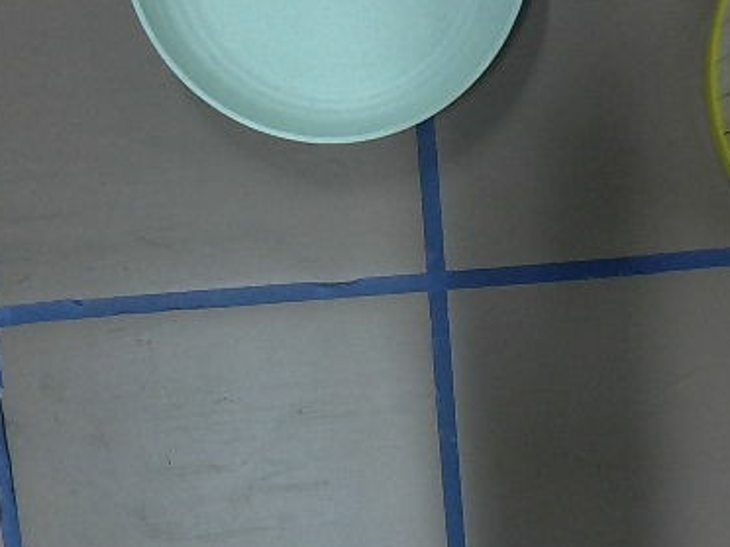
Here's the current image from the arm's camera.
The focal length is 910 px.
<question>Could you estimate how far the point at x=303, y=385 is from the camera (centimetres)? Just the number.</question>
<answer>49.2</answer>
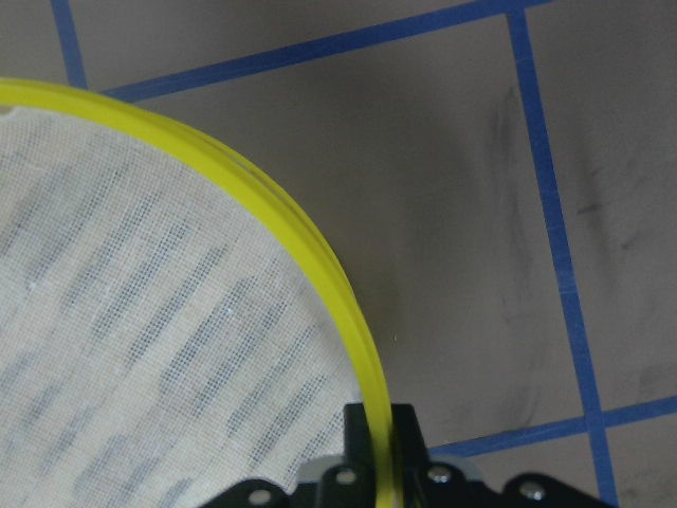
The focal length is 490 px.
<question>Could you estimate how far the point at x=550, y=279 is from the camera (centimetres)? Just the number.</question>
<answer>27.2</answer>
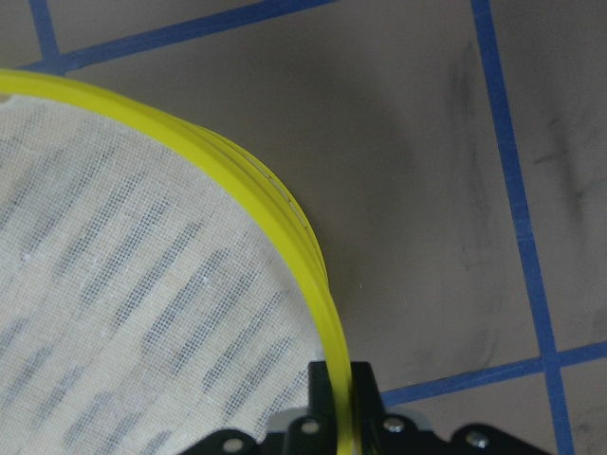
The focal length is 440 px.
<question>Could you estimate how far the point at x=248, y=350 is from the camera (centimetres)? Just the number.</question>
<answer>17.0</answer>
